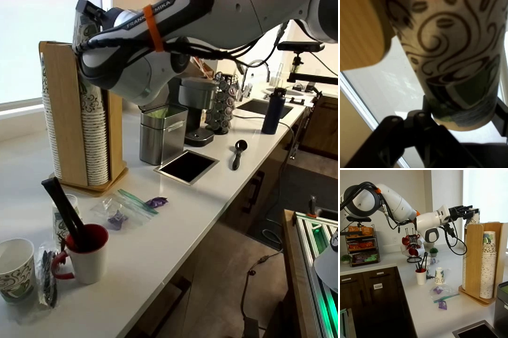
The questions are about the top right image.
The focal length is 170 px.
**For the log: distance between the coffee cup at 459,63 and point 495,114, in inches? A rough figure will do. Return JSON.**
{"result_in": 3}

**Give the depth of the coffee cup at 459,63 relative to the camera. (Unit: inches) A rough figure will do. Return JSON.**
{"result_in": 3}

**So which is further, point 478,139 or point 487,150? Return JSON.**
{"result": "point 478,139"}

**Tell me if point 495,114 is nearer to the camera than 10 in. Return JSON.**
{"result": true}

